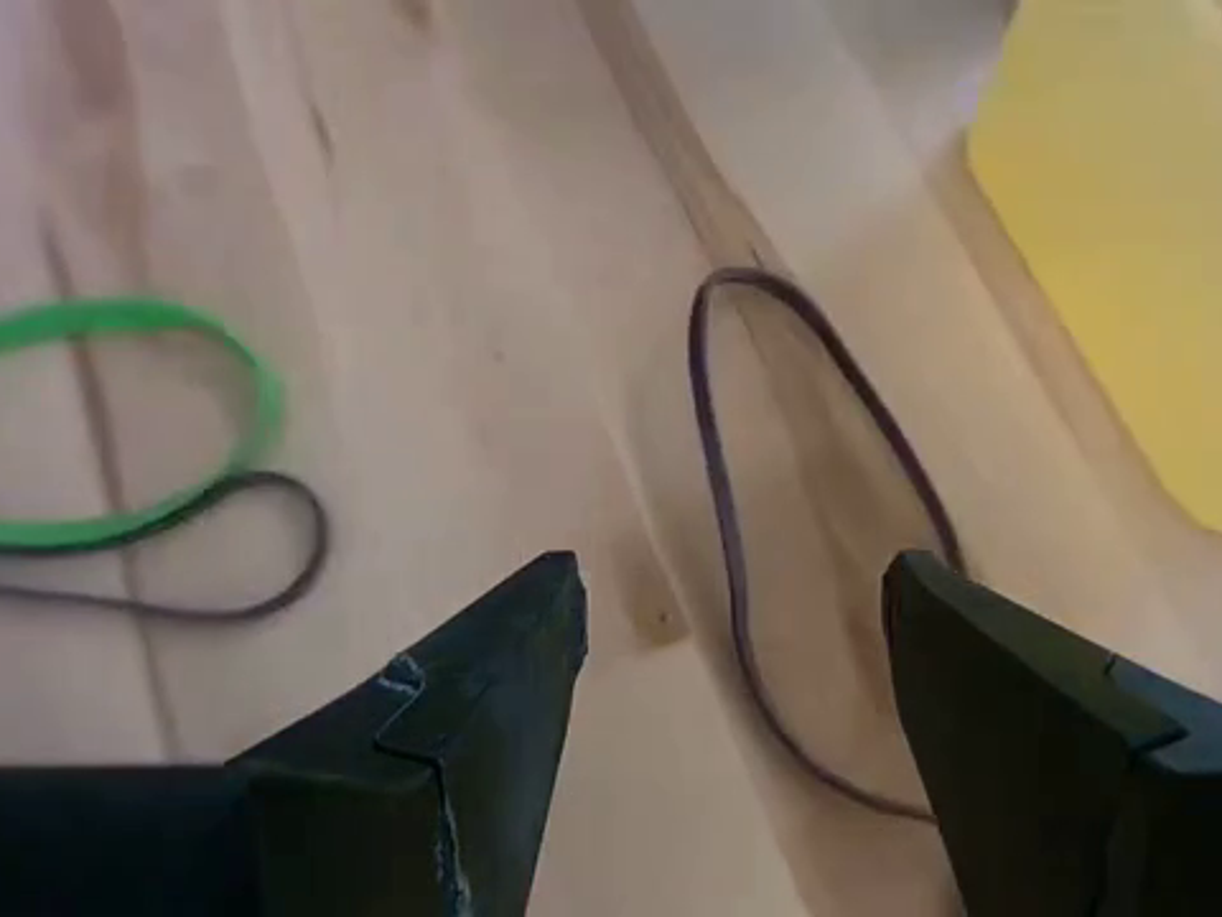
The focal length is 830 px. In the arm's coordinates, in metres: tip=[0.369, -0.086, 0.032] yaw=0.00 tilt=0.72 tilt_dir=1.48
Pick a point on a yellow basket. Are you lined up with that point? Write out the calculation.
Yellow basket: pixel (1182, 284)
Where the gripper would land if lowered vertically: (710, 636)
Offset right in the image ≈ 0.076 m
Offset up in the image ≈ 0.054 m
Image right, in the arm's axes = (cos(yaw), sin(yaw)) = (cos(0.00), sin(0.00)) = (1.000, 0.000)
Image up, in the arm's axes = (-sin(yaw), cos(yaw)) = (0.000, 1.000)
Move = offset right × image right + offset up × image up = 0.076 × (1.000, 0.000) + 0.054 × (0.000, 1.000) = (0.076, 0.054) m
Goal = tip + move = (0.369, -0.086) + (0.076, 0.054) = (0.445, -0.032) m
Length of the move = √(0.076² + 0.054²) = 0.093 m
Lined up (within 0.02 m)? 0.093 ≥ 0.02, so no
